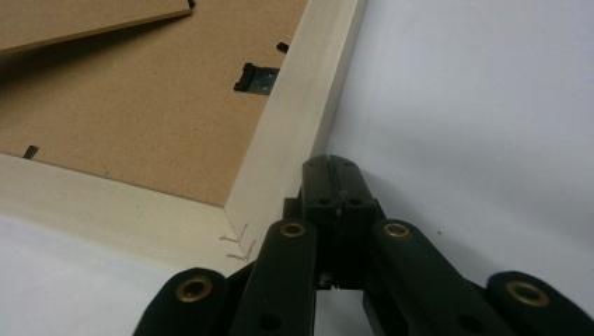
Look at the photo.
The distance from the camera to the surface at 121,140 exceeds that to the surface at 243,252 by 5.5cm.
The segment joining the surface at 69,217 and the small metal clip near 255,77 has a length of 10.1cm.
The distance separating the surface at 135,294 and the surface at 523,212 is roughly 12.9cm.
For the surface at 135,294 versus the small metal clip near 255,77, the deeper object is the small metal clip near 255,77.
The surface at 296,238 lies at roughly 6.8cm from the camera.
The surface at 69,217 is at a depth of 12.0cm.
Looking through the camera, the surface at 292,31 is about 16.3cm away.
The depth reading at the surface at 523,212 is 10.0cm.
